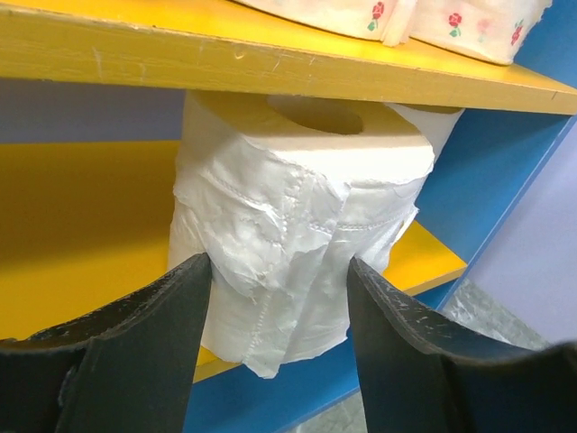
Give me the depth of the surface at (536,83). I need it in inches.

7.5 inches

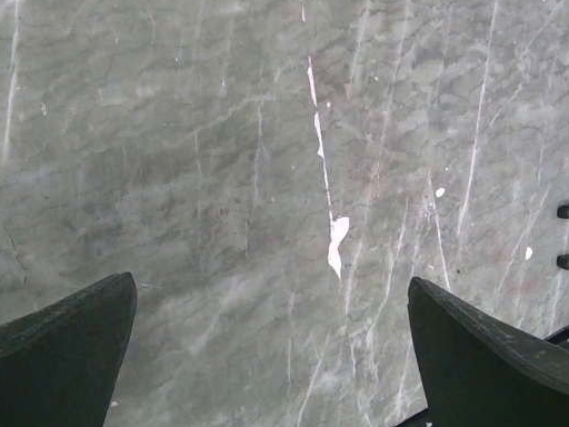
Give me the depth of the surface at (416,59). I need it in inches.

11.1 inches

